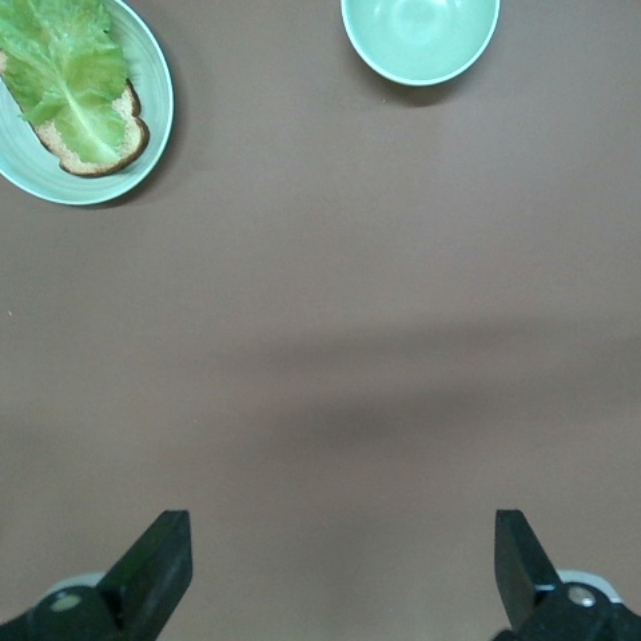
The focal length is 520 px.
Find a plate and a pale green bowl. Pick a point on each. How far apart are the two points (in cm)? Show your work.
Plate: at (6, 139), depth ~ 50.3 cm
Pale green bowl: at (415, 40), depth ~ 48.5 cm
Offset in the image plane ~ 41.0 cm
Depth offset = 50.3 - 48.5 = 1.8 cm
Distance = sqrt(offset in the image plane**2 + depth offset**2) = sqrt(41.0**2 + 1.8**2) = 41.0 cm
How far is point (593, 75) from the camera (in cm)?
49.9
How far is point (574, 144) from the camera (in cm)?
51.2
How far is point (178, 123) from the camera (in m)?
0.510
